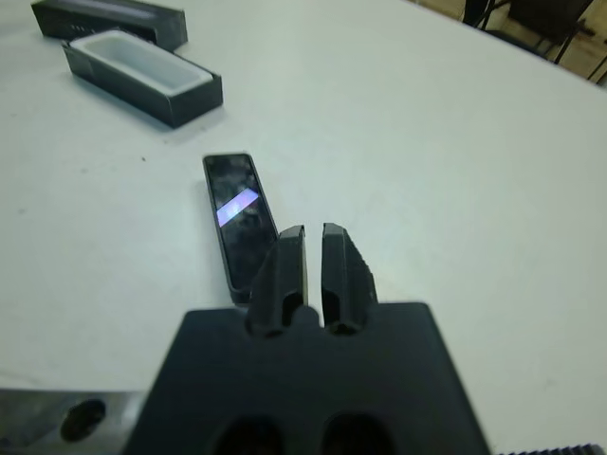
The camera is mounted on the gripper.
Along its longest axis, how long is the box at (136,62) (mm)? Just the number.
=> 108
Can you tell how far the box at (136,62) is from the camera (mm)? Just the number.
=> 210
